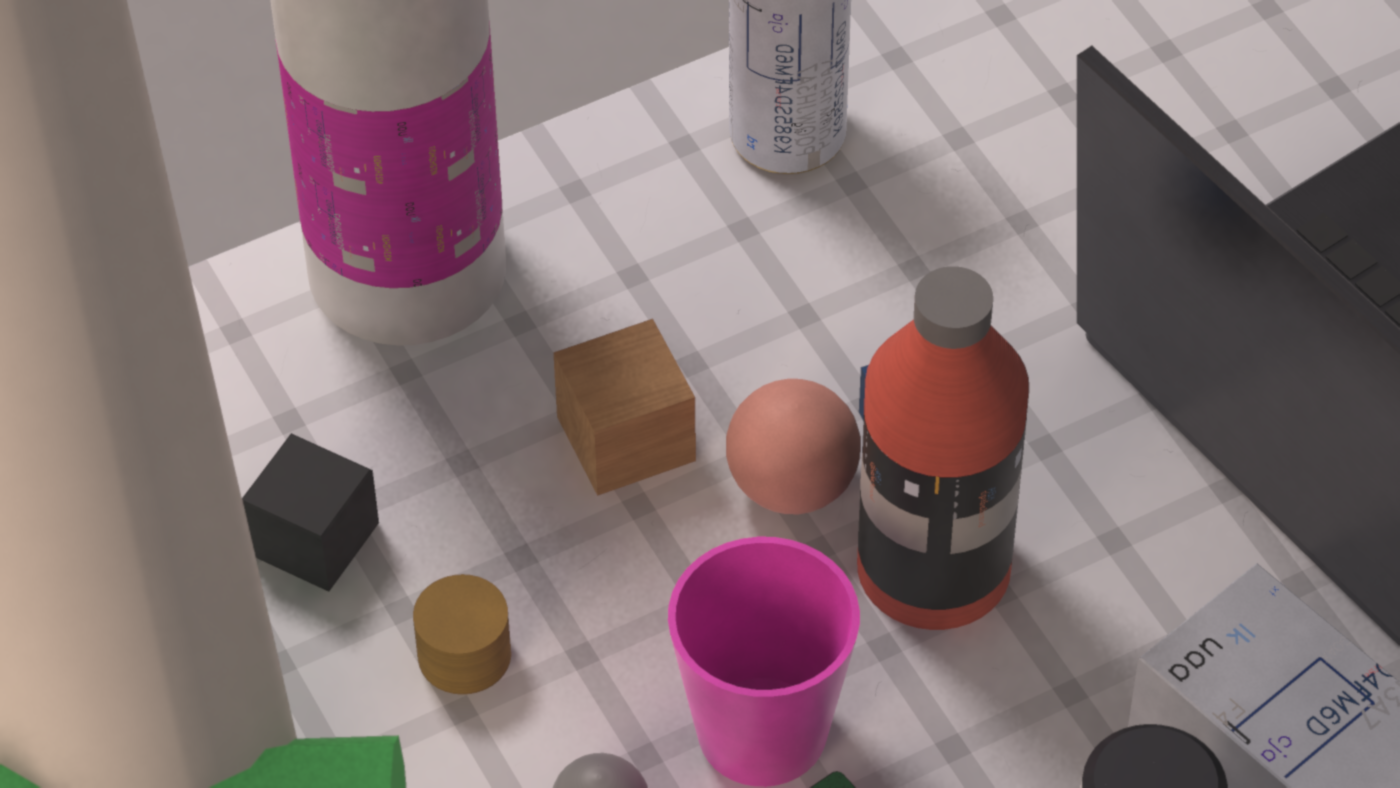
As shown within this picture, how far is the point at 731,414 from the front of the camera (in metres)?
1.702

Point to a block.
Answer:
(311, 511)

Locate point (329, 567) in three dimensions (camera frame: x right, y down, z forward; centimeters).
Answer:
(-15.3, 7.2, 163.6)

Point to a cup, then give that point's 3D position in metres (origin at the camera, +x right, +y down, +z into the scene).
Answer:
(763, 643), at (0.026, 0.101, 1.601)

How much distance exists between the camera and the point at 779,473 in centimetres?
163.1

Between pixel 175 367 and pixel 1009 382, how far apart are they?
1.983 feet

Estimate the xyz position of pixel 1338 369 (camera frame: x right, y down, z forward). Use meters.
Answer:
(0.246, -0.009, 1.526)

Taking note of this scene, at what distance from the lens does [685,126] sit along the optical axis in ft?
5.906

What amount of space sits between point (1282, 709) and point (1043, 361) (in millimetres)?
243

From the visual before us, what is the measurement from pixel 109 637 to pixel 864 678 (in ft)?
2.287

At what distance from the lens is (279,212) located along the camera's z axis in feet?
9.703

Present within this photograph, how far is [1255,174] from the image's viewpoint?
70.13 inches

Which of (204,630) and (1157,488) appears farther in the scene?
(1157,488)

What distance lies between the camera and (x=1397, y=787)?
151.0 cm

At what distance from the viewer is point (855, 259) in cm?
175.3

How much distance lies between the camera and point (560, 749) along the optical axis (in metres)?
1.601

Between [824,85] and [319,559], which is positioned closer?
[319,559]

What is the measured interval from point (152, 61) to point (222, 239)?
189 mm

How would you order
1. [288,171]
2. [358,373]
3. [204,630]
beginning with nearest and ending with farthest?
[204,630] < [358,373] < [288,171]
